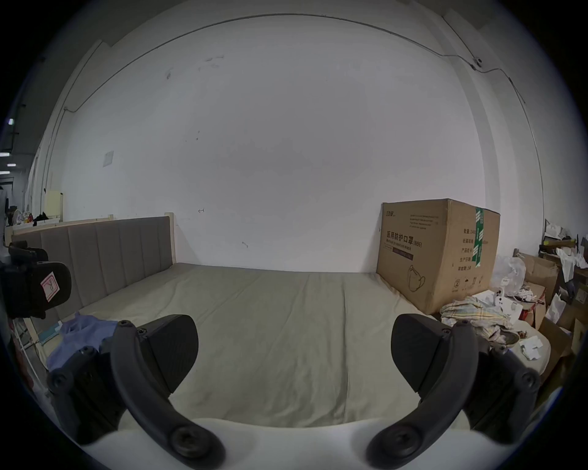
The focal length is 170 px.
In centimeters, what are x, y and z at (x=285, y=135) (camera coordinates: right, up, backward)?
(-5.3, 66.3, -103.1)

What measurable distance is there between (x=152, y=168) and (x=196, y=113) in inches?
22.16

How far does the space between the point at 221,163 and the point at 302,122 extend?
2.013 feet

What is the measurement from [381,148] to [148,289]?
165.6cm

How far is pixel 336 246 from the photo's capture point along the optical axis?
1133 millimetres

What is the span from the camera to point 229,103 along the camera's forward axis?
0.987 m

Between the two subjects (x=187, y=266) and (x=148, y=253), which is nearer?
(x=148, y=253)

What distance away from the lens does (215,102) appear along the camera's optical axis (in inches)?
38.62

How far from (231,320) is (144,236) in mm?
770

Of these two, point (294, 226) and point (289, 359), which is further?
point (294, 226)

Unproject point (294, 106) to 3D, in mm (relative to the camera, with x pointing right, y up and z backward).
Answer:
(4, 894, -998)

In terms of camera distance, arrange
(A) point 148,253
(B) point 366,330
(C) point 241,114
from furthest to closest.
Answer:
(C) point 241,114
(A) point 148,253
(B) point 366,330

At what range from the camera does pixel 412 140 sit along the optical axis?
101.6cm

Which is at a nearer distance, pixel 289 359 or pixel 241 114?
pixel 289 359

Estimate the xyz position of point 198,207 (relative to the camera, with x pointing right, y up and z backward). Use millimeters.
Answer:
(-666, 194, -1091)

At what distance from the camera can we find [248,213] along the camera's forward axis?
1.100 metres

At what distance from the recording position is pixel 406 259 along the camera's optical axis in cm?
78.8

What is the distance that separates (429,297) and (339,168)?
0.908 meters

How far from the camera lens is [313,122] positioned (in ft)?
3.333

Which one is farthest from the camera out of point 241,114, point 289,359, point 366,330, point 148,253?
point 241,114

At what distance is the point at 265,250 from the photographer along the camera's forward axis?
1.133 metres

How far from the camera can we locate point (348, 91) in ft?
3.177

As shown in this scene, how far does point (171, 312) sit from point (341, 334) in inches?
24.54
